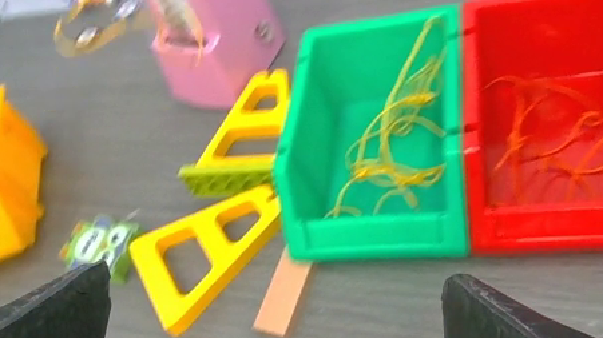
**Question:** Quick check: is the pink metronome to the left of the end effector?
(A) No
(B) Yes
**Answer:** (B)

**Question:** Is the small wooden block at <290, 275> situated farther than 50 centimeters from the tips of the gripper's fingers, straight-line?
(A) No
(B) Yes
**Answer:** (A)

**Question:** Is 80 centimeters forward too short, in the sense that the gripper's fingertips would stop short of the pink metronome?
(A) No
(B) Yes
**Answer:** (A)

**Question:** On screen, must the small wooden block at <290, 275> move down or up to reach the pink metronome?
(A) down
(B) up
**Answer:** (B)

